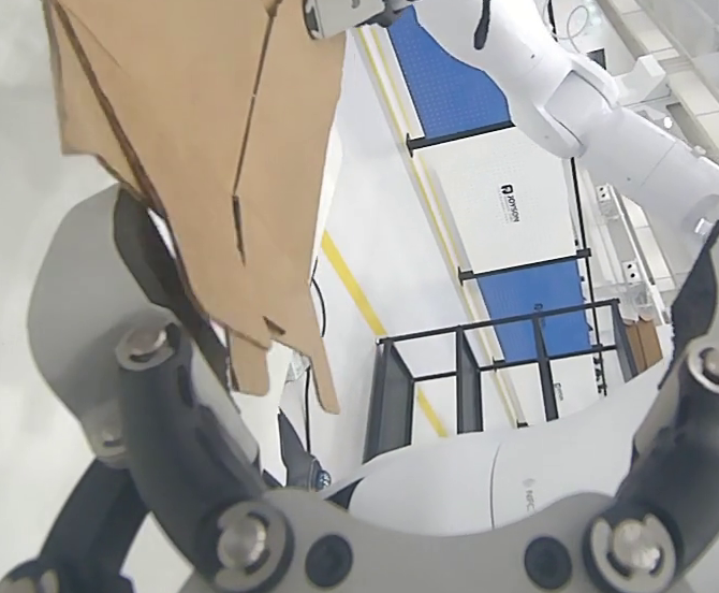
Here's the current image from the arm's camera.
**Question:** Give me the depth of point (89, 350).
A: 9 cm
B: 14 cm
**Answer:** A

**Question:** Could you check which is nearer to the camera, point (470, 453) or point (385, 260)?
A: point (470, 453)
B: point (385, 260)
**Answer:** A

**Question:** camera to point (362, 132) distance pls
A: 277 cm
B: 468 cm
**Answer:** A

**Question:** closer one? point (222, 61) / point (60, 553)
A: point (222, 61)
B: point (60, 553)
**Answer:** B

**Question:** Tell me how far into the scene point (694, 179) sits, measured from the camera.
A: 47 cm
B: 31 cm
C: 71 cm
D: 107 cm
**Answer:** A

